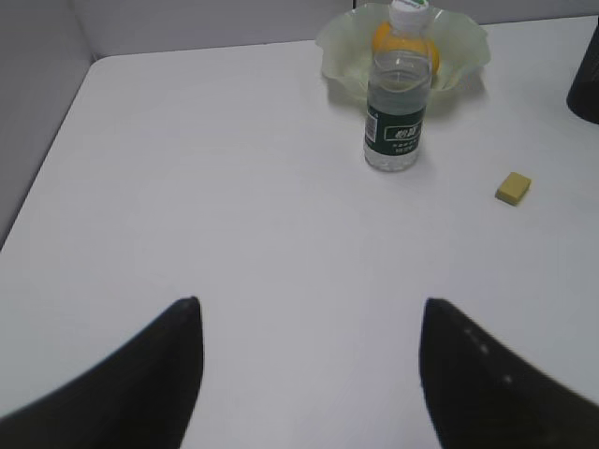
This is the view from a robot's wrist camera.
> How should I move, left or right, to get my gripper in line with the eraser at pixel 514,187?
right
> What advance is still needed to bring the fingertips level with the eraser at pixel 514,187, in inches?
13.1in
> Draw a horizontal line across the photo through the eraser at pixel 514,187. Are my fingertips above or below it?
below
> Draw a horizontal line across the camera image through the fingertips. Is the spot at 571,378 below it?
yes
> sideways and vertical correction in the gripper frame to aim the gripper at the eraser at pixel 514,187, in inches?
right: 8.1in and down: 2.8in
